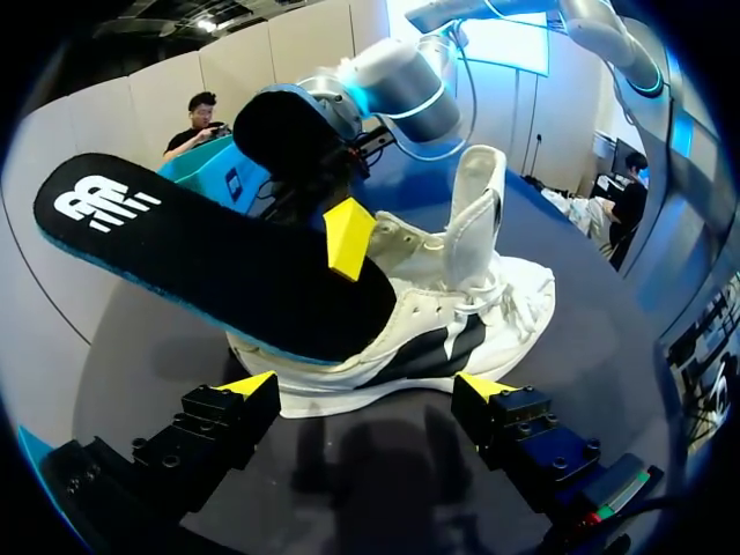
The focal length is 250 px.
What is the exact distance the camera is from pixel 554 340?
0.205m

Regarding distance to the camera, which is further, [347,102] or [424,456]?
[347,102]

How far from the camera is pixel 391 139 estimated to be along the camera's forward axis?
0.151 m

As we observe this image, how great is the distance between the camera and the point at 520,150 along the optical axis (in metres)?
1.765

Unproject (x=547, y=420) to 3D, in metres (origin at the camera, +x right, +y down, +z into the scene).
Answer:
(0.064, 0.049, 0.059)

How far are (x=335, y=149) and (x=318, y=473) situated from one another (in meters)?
0.246

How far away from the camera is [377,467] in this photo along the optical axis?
0.148 metres

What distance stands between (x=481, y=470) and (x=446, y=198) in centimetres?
41.4

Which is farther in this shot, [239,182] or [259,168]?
[259,168]

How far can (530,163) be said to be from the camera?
1839 mm

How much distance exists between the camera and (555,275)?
26.7cm

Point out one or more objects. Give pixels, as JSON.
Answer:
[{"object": "shoe", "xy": [463, 313]}]

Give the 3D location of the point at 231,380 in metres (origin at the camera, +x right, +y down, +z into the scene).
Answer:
(-0.135, 0.097, 0.202)

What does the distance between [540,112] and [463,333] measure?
2.572 metres

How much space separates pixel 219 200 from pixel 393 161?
423 mm

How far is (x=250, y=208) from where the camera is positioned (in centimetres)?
44.2

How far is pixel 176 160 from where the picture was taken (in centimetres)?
48.2

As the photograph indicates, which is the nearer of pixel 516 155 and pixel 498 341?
pixel 498 341
